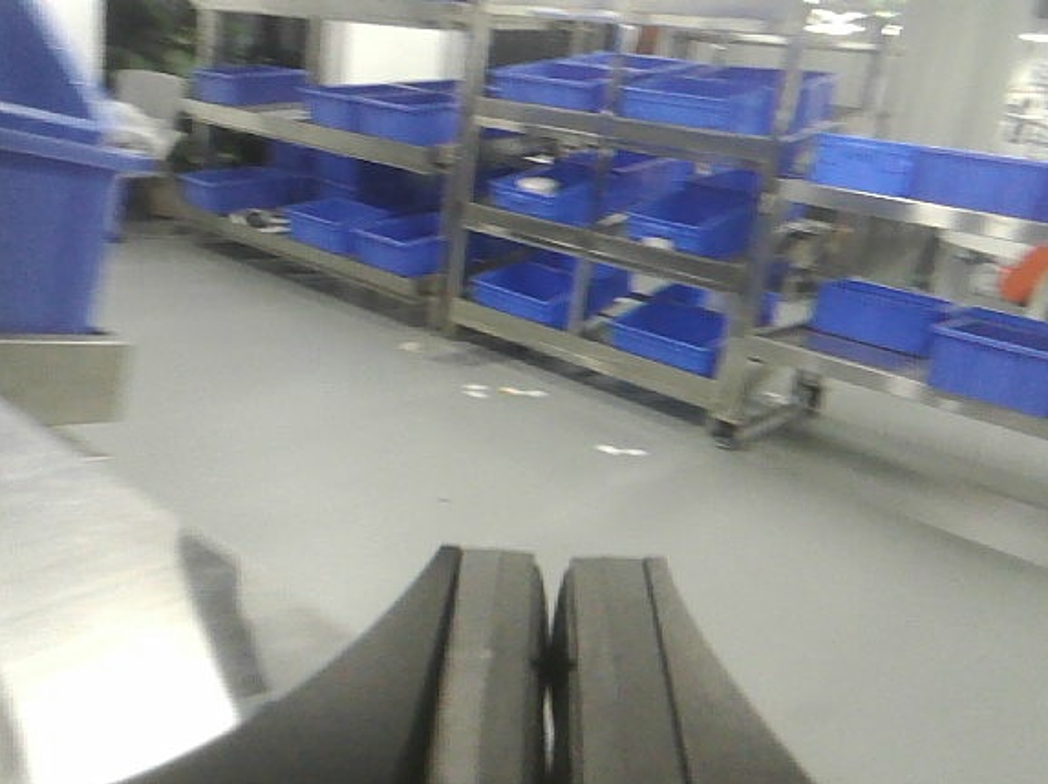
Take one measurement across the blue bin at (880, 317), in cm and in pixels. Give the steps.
Real size ≈ 17.9 cm
Opposite edges: (874, 343), (889, 287)
Size in pixels = sqrt((889 - 874)^2 + (343 - 287)^2) = 58 px
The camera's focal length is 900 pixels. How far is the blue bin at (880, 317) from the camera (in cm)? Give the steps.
Distance from the camera = focal length * real size / size in pixels = 900 * 17.9 / 58 = 277.8 cm
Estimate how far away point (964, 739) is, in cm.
163.8
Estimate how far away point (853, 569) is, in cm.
217.5
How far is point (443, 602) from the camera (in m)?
0.10
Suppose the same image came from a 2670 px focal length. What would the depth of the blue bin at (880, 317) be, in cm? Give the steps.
Distance from the camera = focal length * real size / size in pixels = 2670 * 17.9 / 58 = 824.0 cm
